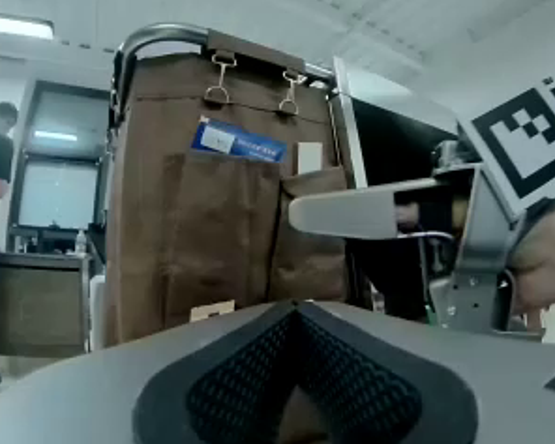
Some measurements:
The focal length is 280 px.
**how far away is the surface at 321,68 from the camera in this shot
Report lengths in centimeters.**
Roughly 40 centimeters.

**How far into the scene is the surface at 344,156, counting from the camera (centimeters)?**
Roughly 41 centimeters.

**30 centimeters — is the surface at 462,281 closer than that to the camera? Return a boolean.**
True

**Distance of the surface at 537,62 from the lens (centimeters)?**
Roughly 207 centimeters.

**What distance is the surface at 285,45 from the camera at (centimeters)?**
Roughly 264 centimeters.

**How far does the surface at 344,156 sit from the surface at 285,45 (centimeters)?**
Roughly 285 centimeters.

